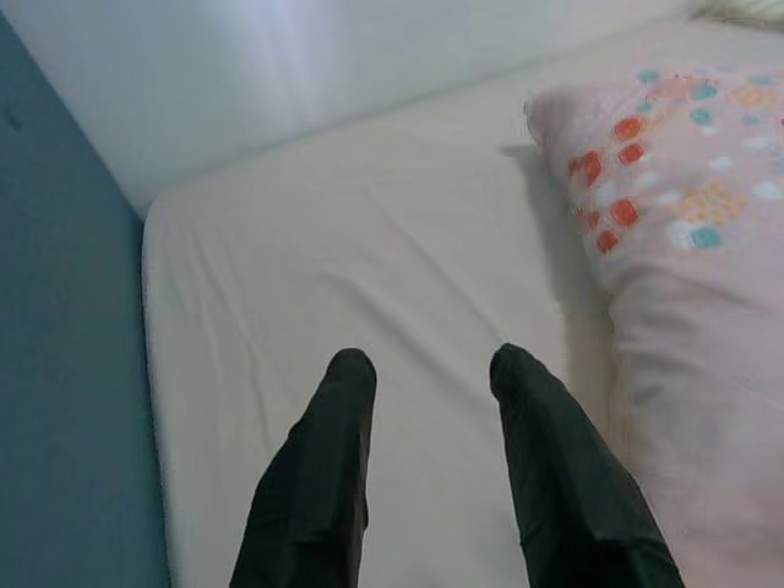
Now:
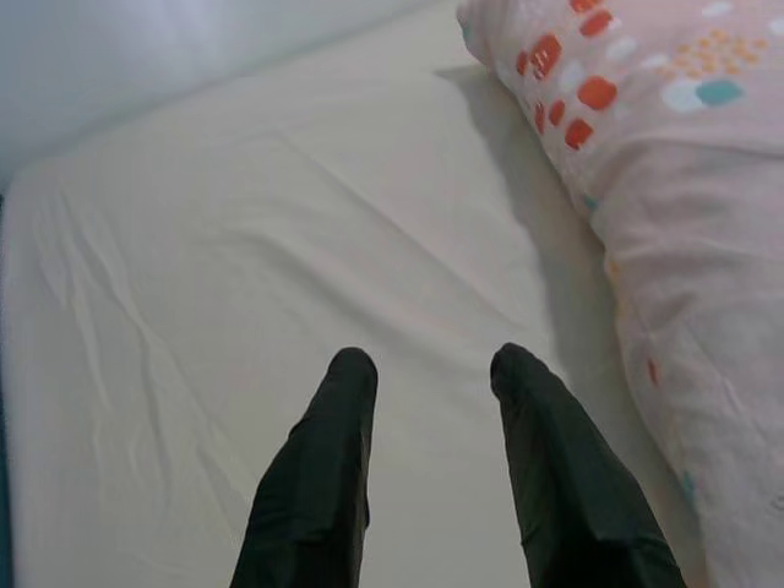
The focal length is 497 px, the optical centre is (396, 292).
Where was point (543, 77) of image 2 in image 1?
[586, 188]
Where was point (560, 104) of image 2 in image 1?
[596, 213]
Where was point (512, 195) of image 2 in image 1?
[552, 272]
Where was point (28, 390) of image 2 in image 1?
[169, 381]
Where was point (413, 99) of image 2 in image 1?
[480, 172]
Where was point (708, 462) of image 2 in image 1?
[653, 502]
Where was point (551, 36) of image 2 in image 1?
[596, 155]
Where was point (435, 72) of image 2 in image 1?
[500, 149]
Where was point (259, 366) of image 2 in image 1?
hidden
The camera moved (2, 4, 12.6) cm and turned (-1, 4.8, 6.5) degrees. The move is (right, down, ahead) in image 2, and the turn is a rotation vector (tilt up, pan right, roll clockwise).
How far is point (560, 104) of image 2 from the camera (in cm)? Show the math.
Same point in image 1: (596, 213)
Lens distortion: small
With the camera's turn undone = (596, 213) rotated by (1, -4.8, -6.5) degrees = (539, 187)
Disparity in y = 187 − 104 = 83 px
Pixels from centre = 187 − 292 = -105 px
Depth = (focal length × move down − pixels from centre × move ahead) / disparity = (497 × 4 − (-105) × 12.6) / 83 = (1988 − (-1323)) / 83 = 3311 / 83 = 39.9 cm
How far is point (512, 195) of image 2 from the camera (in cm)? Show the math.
Same point in image 1: (552, 272)
Lens distortion: small
With the camera's turn undone = (552, 272) rotated by (1, -4.8, -6.5) degrees = (504, 249)
Disparity in y = 249 − 195 = 54 px
Pixels from centre = 249 − 292 = -43 px
Depth = (focal length × move down − pixels from centre × move ahead) / disparity = (497 × 4 − (-43) × 12.6) / 54 = (1988 − (-541.8)) / 54 = 2529.8 / 54 = 46.8 cm
